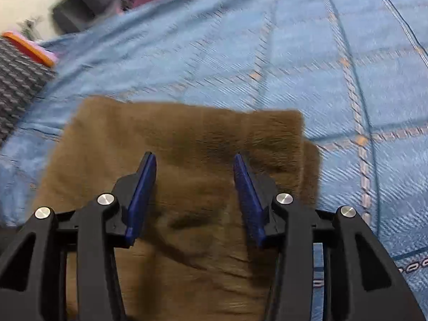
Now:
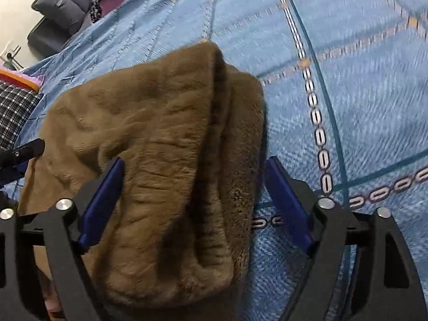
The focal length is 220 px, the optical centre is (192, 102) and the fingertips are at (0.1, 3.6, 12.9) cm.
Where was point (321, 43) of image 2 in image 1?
[377, 122]
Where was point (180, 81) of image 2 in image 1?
[270, 159]
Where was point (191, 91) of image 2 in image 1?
[283, 173]
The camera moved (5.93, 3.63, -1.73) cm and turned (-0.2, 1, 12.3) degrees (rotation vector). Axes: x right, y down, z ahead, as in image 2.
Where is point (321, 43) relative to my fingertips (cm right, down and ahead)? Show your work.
In image 1: (377, 122)
Lens distortion: too large to triangulate
Estimated depth ≈ 18.4 cm
Right of the camera ≈ 12.6 cm
Down from the camera ≈ -5.8 cm
Offset = (right, down, depth) - fingertips = (12.6, -5.8, 18.4) - (0.1, 3.6, 12.9) = (12.5, -9.4, 5.5) cm
Between the fingers? no
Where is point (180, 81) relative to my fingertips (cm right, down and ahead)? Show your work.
In image 1: (270, 159)
Lens distortion: small
With the camera's turn undone = (270, 159) rotated by (0.2, -1, -12.3) degrees = (276, 140)
Parallax in x = 276 - 180 = 96 px
Pixels from centre = 276 - 192 = 84 px
Depth = (focal length · move right - pixels from centre · move ahead) / parallax = (220 · 5.93 - 84 · (-1.73)) / 96 = (1304.6 - (-145.32)) / 96 = 1449.92 / 96 = 15.1 cm
Right of the camera = (x - centre x) · depth / focal length = (180 - 192) · 15.1 / 220 = -0.8 cm
Down from the camera = (y - centre y) · depth / focal length = (81 - 102) · 15.1 / 220 = -1.4 cm
Offset = (right, down, depth) - fingertips = (-0.8, -1.4, 15.1) - (0.1, 3.6, 12.9) = (-0.9, -5.0, 2.2) cm
Between the fingers? no
